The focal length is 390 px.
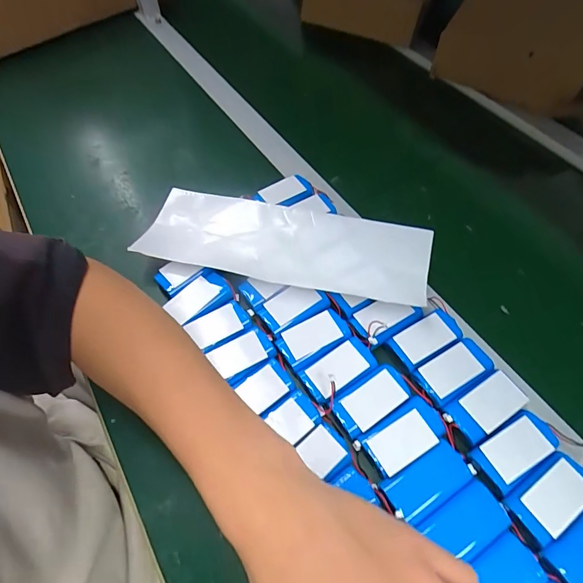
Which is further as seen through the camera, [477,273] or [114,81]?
[114,81]

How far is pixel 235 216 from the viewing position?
433 millimetres

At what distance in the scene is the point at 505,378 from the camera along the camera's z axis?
0.333 metres

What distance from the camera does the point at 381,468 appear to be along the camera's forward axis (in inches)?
12.05

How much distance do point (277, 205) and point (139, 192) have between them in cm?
69.8

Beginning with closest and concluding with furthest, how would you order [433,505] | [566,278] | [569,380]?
[433,505], [569,380], [566,278]

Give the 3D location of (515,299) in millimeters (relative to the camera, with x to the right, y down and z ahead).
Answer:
(232, 9, 399)

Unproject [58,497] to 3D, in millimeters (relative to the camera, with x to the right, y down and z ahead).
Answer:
(-202, 178, 335)

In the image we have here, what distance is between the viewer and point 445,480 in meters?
0.299

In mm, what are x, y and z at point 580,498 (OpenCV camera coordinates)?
(213, 153, 285)

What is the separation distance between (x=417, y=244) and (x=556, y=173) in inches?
13.62

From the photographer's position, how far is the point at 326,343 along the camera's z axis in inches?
13.94

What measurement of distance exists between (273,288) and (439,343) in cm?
16.2

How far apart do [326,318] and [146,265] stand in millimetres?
199

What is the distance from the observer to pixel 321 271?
1.298ft

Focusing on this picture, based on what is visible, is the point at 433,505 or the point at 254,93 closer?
the point at 433,505

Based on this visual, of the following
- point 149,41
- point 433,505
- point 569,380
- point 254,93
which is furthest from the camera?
point 254,93

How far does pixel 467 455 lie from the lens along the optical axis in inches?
12.20

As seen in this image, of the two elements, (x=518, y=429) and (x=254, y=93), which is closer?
(x=518, y=429)

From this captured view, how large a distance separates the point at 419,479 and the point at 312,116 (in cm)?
77.7

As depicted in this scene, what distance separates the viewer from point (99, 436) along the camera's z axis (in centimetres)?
44.3

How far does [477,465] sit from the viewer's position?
30.8 centimetres

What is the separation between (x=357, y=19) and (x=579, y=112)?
42.8 cm
